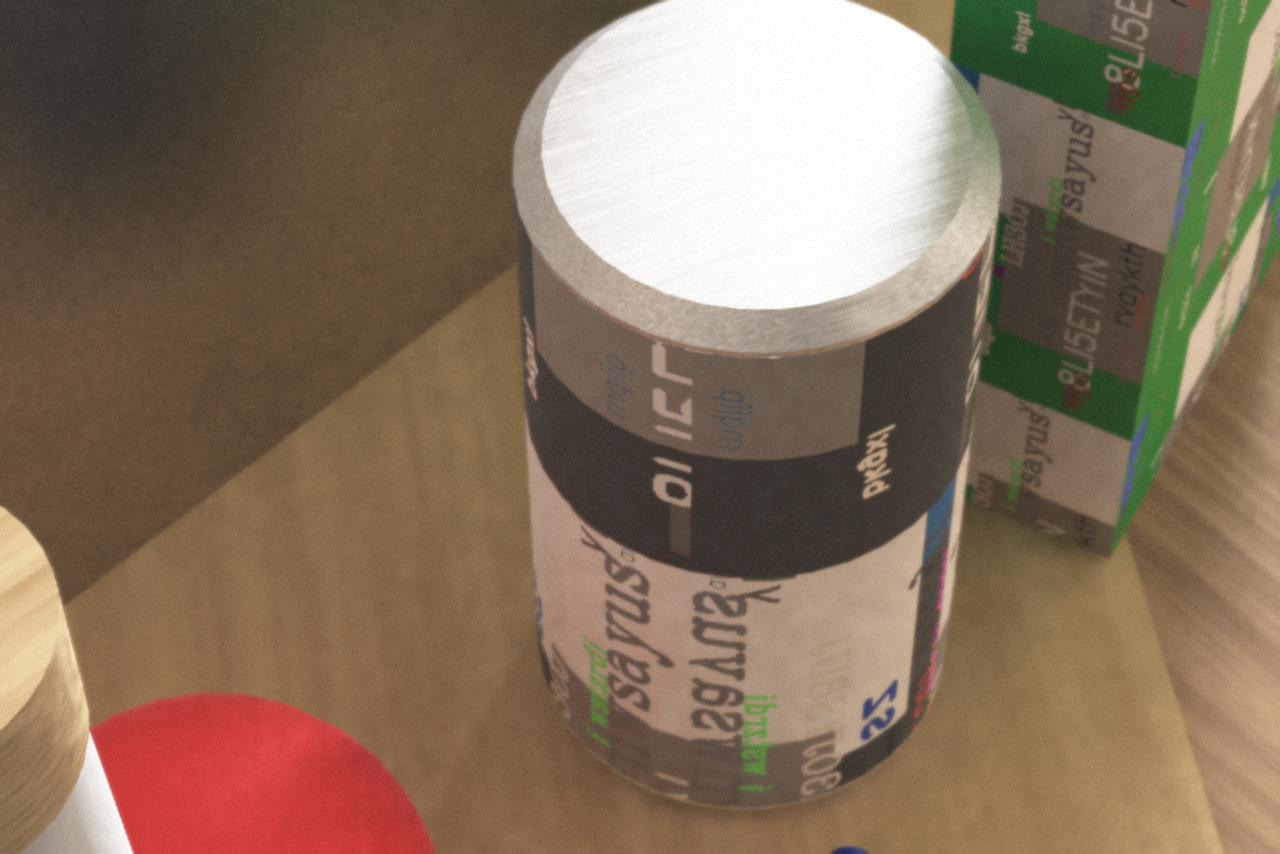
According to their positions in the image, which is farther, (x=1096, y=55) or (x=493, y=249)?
(x=493, y=249)

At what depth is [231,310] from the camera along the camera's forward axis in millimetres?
530

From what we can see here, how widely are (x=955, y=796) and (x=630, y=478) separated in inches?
3.88

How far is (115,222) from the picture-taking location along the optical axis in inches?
19.43

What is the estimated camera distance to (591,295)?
429mm

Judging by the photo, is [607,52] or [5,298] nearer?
[607,52]

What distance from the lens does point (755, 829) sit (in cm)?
51.7

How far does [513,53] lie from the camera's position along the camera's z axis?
0.548 meters

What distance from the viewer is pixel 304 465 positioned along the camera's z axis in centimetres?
56.1

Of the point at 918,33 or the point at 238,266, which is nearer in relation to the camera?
the point at 238,266

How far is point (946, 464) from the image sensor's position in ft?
1.534

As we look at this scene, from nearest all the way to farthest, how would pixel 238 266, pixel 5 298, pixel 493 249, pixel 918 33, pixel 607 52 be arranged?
pixel 607 52 → pixel 5 298 → pixel 238 266 → pixel 493 249 → pixel 918 33

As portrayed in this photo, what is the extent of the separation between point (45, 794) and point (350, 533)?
11.21 inches

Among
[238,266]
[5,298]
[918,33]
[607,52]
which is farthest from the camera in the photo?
[918,33]

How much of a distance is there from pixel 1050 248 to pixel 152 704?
0.493ft

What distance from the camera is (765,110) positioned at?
1.458 feet

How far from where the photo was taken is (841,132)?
1.450ft

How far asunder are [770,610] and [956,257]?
0.217 ft

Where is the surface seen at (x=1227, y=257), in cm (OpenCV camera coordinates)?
(9.6, -2.8, 53.9)

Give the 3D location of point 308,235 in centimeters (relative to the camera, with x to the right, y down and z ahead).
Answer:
(-5.4, -3.1, 53.4)

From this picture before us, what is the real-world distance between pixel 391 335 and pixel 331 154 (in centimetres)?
5.4

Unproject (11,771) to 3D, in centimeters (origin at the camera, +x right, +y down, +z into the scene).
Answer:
(-5.0, 2.7, 26.1)

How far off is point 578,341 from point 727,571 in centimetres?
4.5
